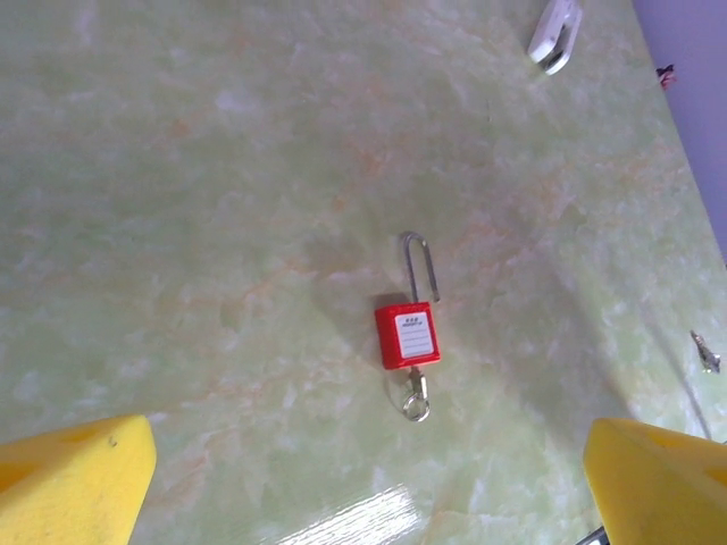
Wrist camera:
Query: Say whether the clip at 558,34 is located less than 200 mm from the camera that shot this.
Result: no
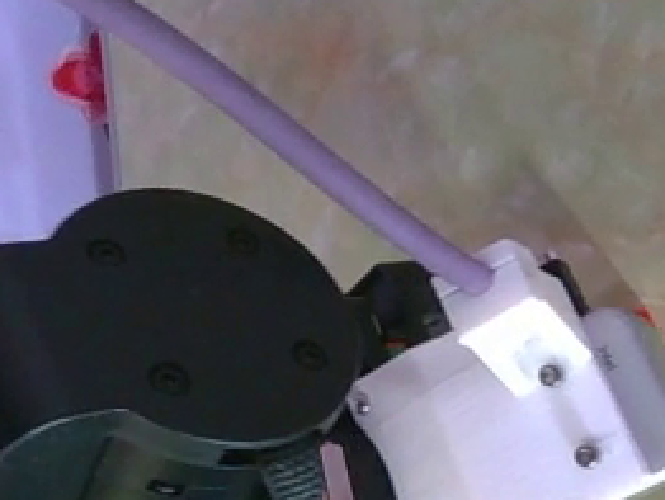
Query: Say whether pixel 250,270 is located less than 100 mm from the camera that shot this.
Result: no
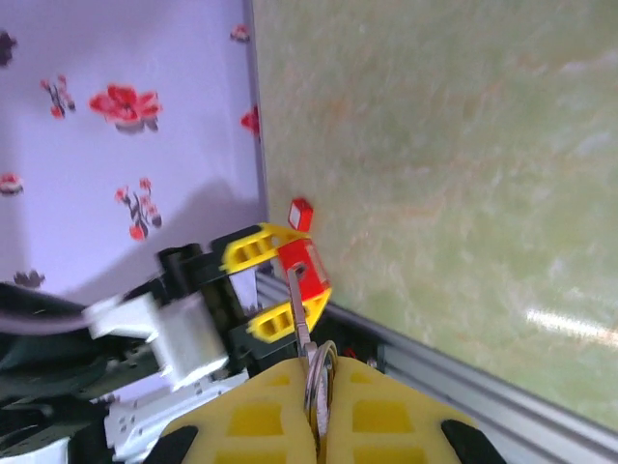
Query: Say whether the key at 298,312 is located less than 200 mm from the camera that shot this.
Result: yes
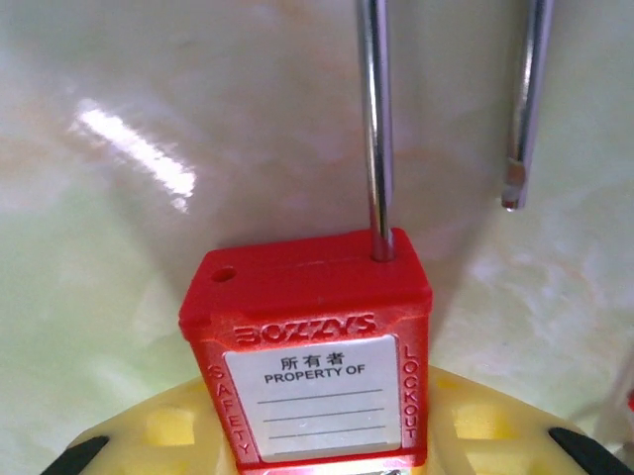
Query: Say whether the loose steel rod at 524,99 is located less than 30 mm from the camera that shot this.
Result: no
